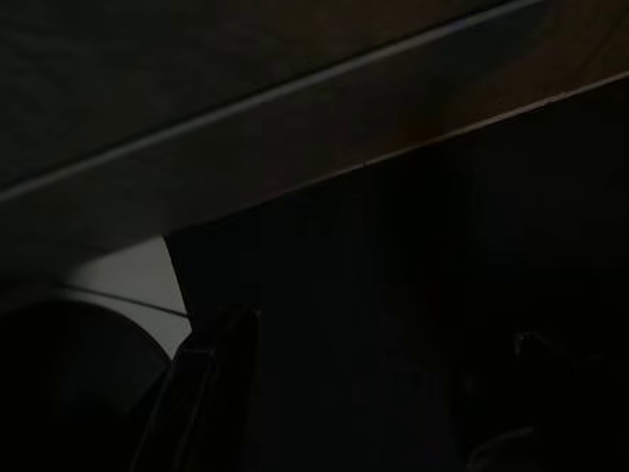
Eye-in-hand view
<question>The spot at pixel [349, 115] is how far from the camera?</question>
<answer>Around 424 millimetres</answer>
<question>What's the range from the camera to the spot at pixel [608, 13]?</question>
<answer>Around 385 millimetres</answer>
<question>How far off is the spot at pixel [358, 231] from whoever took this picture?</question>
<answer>Around 636 millimetres</answer>
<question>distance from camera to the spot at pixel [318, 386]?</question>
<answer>Around 630 millimetres</answer>
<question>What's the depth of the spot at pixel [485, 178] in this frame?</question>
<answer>Around 614 millimetres</answer>
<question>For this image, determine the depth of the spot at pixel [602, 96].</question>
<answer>Around 606 millimetres</answer>
